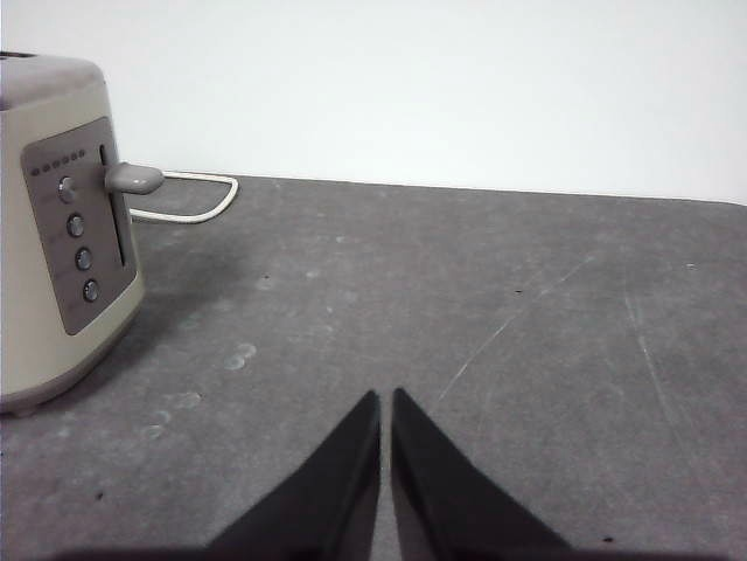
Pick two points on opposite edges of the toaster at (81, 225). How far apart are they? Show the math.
True size ≈ 18.1 cm
Opposite edges: (81, 61), (81, 376)
Size in pixels = 376 - 61 = 315 px
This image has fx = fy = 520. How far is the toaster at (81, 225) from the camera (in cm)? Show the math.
Depth = focal length · true size / size in pixels = 520 · 18.1 / 315 = 29.9 cm
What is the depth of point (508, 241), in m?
0.570
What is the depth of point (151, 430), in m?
0.302
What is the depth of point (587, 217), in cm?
64.5
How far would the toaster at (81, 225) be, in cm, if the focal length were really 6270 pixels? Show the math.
Depth = focal length · true size / size in pixels = 6270 · 18.1 / 315 = 360.3 cm
